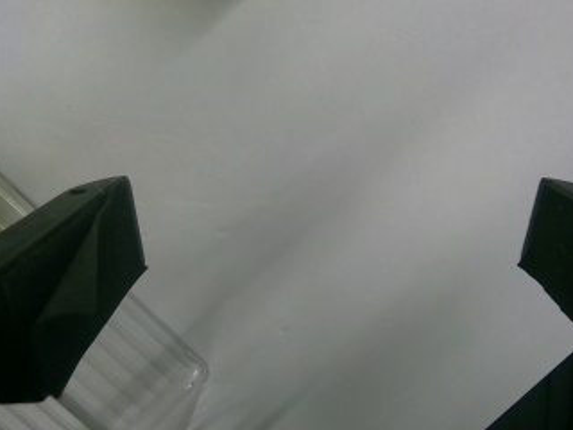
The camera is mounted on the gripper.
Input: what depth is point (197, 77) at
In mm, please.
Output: 178 mm.
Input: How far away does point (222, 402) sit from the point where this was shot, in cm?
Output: 19.5 cm.
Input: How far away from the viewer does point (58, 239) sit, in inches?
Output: 2.6 in.
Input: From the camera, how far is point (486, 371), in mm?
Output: 194 mm.
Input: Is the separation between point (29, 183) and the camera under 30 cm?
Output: Yes.
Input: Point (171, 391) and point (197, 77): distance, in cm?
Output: 15.0 cm.
